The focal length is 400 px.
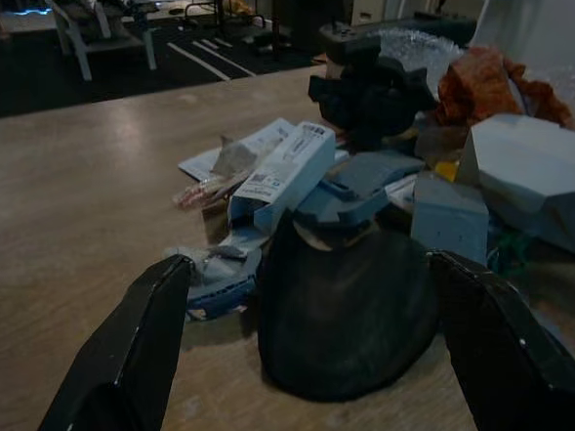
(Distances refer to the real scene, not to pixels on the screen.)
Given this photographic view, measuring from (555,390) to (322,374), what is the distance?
0.144 metres

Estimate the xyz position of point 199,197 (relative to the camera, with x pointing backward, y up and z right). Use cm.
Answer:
(-31.6, 1.4, -6.9)

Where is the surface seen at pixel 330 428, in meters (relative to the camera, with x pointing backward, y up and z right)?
(-0.178, -0.096, 0.020)

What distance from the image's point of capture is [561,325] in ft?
0.745

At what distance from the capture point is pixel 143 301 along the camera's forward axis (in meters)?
0.081

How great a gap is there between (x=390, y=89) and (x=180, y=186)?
8.62 inches

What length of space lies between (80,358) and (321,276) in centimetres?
17.7

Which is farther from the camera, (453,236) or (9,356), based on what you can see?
(453,236)

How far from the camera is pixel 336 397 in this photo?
18.7 centimetres

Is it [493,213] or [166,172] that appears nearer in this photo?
[493,213]

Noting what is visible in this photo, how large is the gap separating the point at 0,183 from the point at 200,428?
293mm

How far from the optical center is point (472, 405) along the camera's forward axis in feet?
0.276

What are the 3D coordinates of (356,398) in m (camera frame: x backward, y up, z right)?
(-0.188, -0.086, 0.033)

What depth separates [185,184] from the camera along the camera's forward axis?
1.132 feet

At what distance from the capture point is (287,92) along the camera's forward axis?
0.534m

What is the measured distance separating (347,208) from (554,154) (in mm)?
139

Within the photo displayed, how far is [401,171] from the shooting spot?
12.95 inches

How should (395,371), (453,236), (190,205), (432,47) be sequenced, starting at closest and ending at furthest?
(395,371) < (453,236) < (190,205) < (432,47)

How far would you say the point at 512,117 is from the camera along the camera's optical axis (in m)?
0.309

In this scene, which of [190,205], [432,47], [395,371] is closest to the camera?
[395,371]

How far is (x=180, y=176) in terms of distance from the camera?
35.5cm

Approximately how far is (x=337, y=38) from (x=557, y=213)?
1.083ft

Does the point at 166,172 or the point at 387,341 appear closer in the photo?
the point at 387,341
